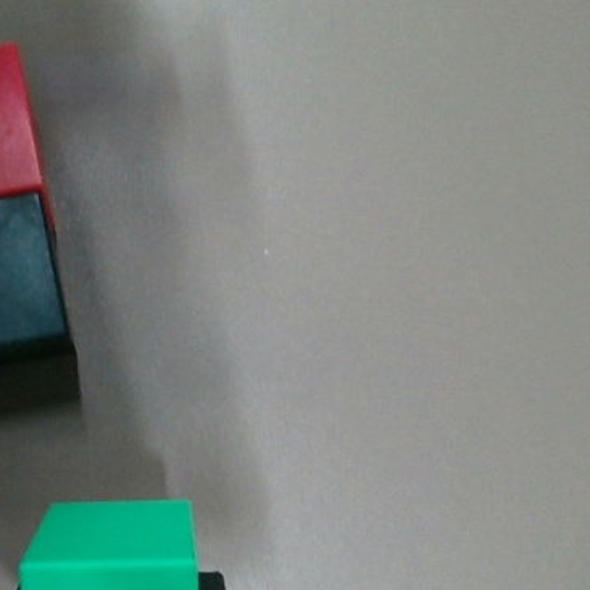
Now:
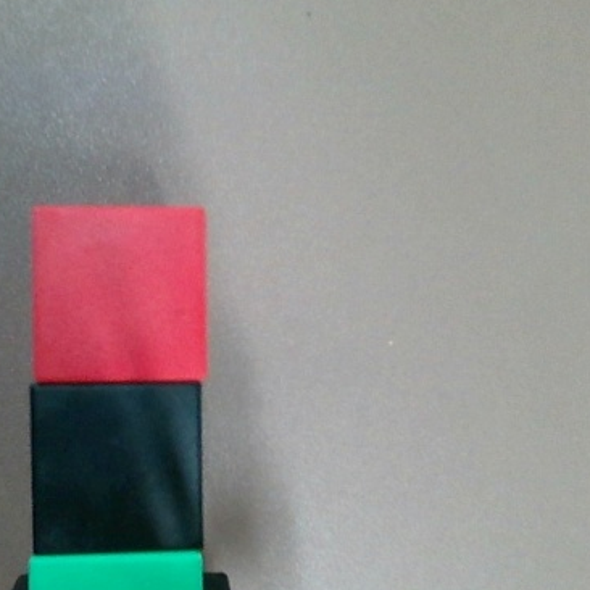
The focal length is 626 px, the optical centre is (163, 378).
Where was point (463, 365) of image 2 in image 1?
[331, 276]
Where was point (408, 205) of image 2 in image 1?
[289, 130]
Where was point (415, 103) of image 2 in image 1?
[299, 41]
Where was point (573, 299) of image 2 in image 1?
[434, 224]
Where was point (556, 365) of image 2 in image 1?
[417, 282]
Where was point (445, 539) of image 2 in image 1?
[308, 432]
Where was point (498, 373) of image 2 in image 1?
[363, 285]
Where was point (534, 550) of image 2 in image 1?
[389, 448]
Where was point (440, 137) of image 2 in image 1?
[321, 72]
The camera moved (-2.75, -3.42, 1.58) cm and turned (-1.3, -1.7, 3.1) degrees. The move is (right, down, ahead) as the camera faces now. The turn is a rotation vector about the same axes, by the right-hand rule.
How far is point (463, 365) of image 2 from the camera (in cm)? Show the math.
In image 1: (331, 276)
Lens distortion: small
Corrected for the turn = (331, 276) rotated by (1.3, 1.7, -3.1) degrees = (346, 251)
Shift in x = 346 - 463 = -117 px
Pixels from centre = 346 - 163 = 183 px
Depth = (focal length * move right - pixels from centre * move ahead) / shift = (626 * (-2.75) - 183 * 1.58) / (-117) = (-1721.5 - 289.14) / (-117) = -2010.64 / (-117) = 17.2 cm
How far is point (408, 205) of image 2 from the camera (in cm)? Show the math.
In image 1: (289, 130)
Lens distortion: small
Corrected for the turn = (289, 130) rotated by (1.3, 1.7, -3.1) degrees = (295, 105)
Shift in x = 295 - 408 = -113 px
Pixels from centre = 295 - 163 = 132 px
Depth = (focal length * move right - pixels from centre * move ahead) / shift = (626 * (-2.75) - 132 * 1.58) / (-113) = (-1721.5 - 208.56) / (-113) = -1930.06 / (-113) = 17.1 cm
